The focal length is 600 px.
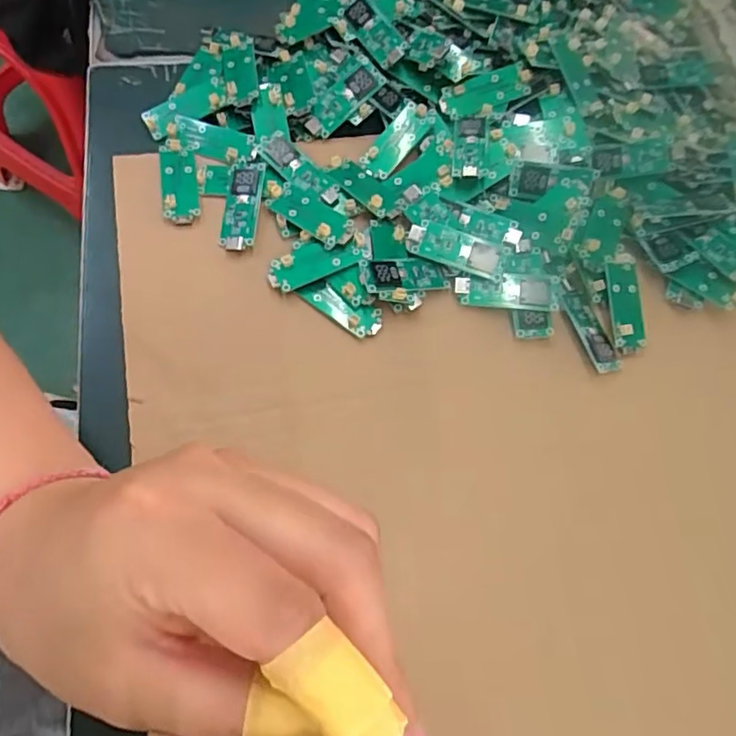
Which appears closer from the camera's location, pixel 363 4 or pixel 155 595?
pixel 155 595

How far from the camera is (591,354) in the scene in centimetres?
30.8

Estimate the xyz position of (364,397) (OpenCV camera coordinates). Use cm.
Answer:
(-0.2, 1.3, 29.4)

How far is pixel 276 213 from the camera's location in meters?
0.30

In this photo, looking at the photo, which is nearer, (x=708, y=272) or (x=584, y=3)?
(x=708, y=272)

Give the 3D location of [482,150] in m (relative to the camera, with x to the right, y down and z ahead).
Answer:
(0.061, -0.117, 0.318)

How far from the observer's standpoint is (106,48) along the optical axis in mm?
335

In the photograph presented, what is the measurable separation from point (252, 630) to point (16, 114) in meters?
1.23

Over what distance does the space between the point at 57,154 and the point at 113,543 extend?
1.17 m

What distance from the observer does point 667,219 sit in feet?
1.06

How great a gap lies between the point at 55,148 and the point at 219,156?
95.6 centimetres

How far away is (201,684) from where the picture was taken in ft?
0.45

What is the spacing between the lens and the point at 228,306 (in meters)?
0.29

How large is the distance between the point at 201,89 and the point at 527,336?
0.23 metres

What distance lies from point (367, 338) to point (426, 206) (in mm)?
79

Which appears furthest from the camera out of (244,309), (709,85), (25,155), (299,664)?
(25,155)

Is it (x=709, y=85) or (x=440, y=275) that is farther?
(x=709, y=85)

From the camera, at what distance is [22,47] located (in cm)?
65.7

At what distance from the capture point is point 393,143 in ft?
1.08

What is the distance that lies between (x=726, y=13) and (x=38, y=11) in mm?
646

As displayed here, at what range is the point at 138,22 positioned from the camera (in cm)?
34.2

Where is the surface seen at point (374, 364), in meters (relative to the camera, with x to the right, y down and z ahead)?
(0.002, -0.002, 0.296)

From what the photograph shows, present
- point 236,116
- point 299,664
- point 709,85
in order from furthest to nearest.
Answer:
1. point 709,85
2. point 236,116
3. point 299,664
